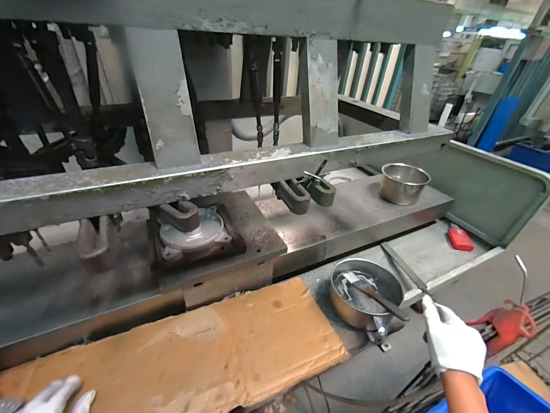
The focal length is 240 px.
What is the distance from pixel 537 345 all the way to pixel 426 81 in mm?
1367

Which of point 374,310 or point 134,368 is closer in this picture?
point 134,368

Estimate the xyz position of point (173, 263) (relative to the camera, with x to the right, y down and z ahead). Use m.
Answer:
(-0.210, 0.117, 0.504)

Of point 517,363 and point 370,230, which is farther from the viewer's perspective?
point 517,363

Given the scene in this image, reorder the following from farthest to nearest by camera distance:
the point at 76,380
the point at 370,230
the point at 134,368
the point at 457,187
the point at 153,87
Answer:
the point at 457,187
the point at 370,230
the point at 134,368
the point at 76,380
the point at 153,87

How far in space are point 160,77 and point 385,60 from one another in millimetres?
660

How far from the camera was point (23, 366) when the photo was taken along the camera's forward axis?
42.9cm

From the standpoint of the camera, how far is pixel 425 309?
43.9cm

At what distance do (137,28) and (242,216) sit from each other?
0.455 m

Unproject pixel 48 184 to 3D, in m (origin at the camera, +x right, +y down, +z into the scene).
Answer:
(-0.254, -0.024, 0.274)

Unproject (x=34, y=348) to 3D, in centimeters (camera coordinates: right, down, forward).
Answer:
(-43.5, 25.8, 44.2)

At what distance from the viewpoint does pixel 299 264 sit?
2.241 ft

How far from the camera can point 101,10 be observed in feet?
0.818

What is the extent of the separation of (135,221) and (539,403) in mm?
1426

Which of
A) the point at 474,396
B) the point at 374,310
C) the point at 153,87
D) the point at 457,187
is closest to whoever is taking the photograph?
the point at 153,87

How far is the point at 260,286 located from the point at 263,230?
0.138 metres

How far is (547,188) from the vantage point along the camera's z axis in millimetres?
677

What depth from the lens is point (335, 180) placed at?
1.179 metres

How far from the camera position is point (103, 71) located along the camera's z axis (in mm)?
637

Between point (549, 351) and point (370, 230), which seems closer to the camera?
point (370, 230)

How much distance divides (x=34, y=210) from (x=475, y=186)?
3.912 ft

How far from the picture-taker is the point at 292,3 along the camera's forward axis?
324 mm

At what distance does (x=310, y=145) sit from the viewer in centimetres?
40.6
